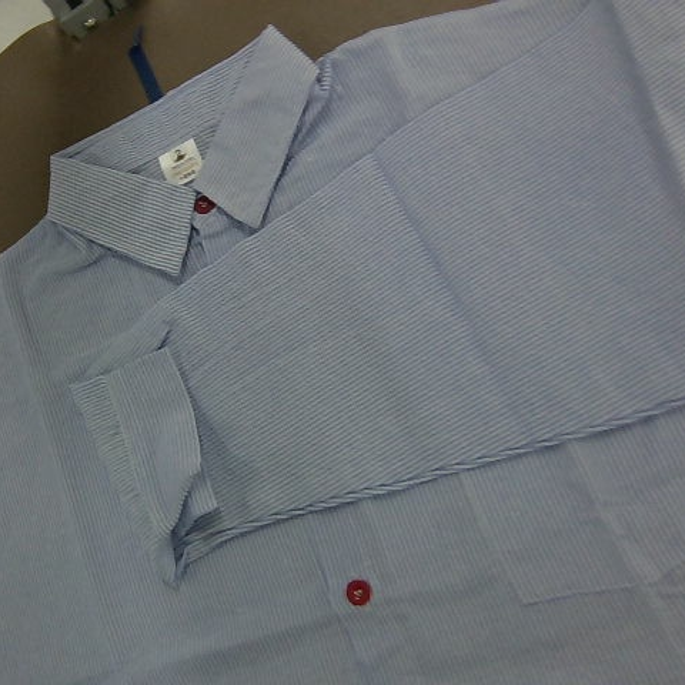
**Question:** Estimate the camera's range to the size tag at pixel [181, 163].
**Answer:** around 411 millimetres

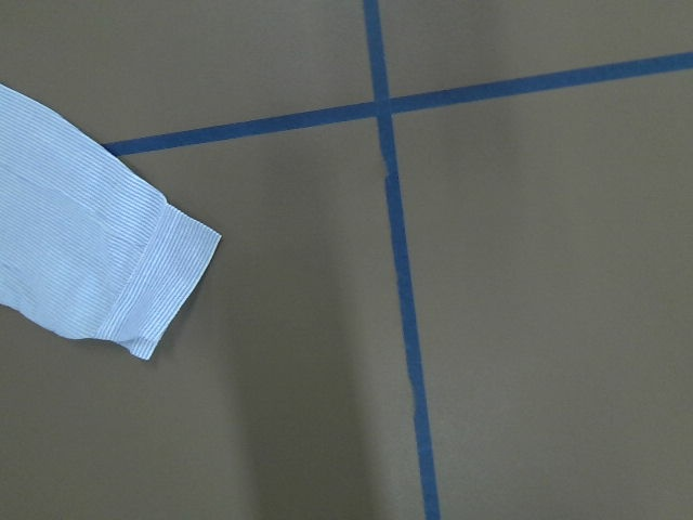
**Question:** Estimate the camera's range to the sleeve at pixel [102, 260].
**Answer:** around 353 millimetres

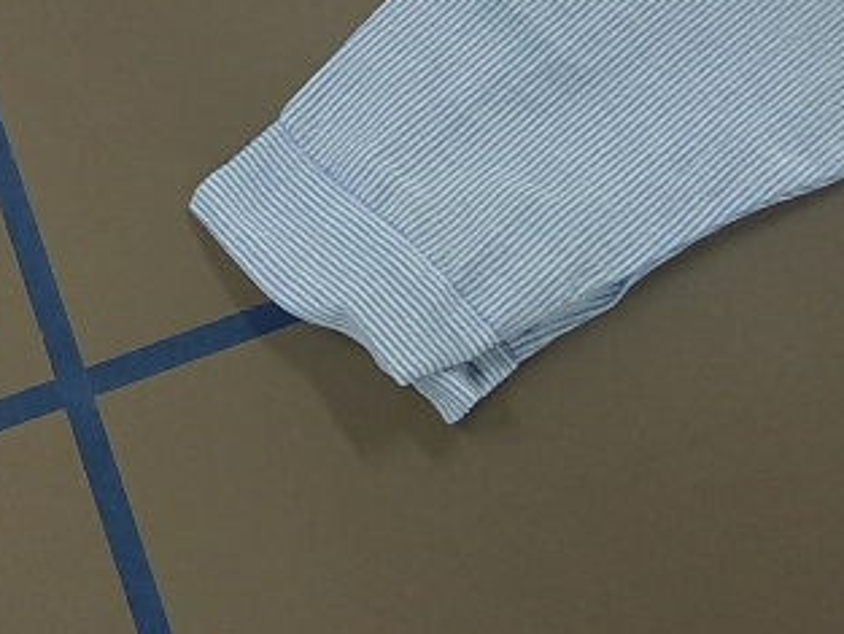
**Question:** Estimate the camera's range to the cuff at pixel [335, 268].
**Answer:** around 408 millimetres

